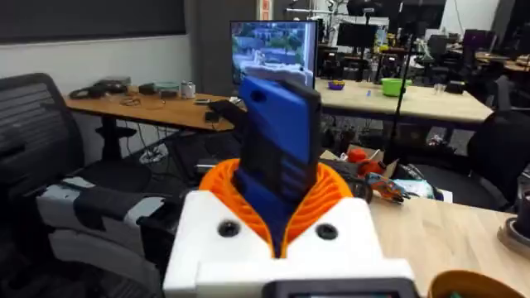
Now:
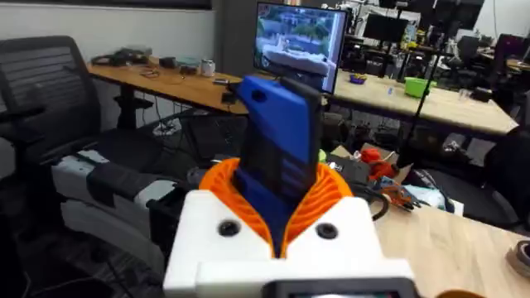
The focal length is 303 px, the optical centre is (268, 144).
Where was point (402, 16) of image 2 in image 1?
[370, 22]
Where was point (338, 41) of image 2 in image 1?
[312, 50]
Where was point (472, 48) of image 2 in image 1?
[441, 45]
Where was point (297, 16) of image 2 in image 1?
[270, 30]
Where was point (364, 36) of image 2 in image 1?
[338, 44]
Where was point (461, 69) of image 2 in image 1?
[434, 67]
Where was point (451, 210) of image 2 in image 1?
[440, 198]
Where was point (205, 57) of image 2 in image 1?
[184, 80]
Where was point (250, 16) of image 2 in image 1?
[224, 36]
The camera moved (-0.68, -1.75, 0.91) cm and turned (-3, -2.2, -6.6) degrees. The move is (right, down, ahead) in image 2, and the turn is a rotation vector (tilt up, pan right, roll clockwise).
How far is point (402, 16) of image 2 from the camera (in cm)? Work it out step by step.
Same point in image 1: (370, 22)
Lens distortion: small
With the camera's turn undone = (370, 22) rotated by (3, 2.2, 6.6) degrees = (400, 15)
Disparity in x = 400 − 402 = -2 px, too small to triangulate
Depth by eye ≈ 545.9 cm
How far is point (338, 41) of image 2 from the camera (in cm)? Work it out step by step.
Same point in image 1: (312, 50)
Lens distortion: small
With the camera's turn undone = (312, 50) rotated by (3, 2.2, 6.6) degrees = (337, 38)
Disparity in y = 38 − 41 = -3 px, too small to triangulate
Depth by eye ≈ 130.8 cm
